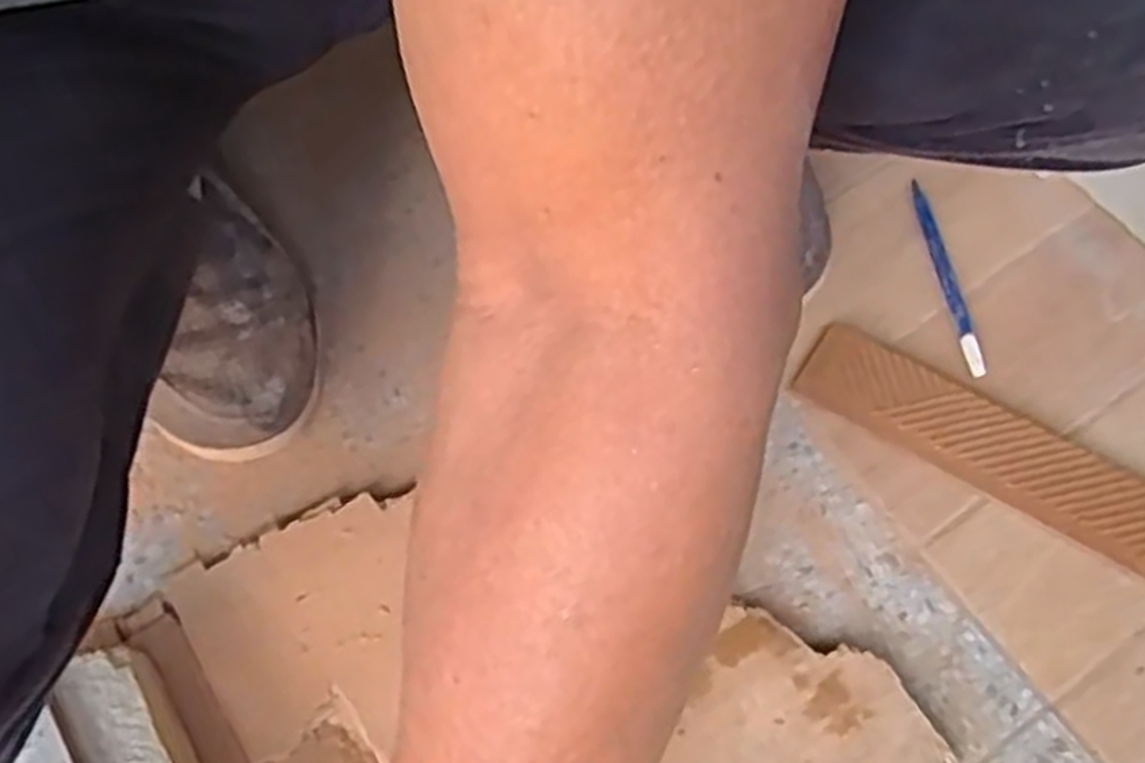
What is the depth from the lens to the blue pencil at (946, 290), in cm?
60.5
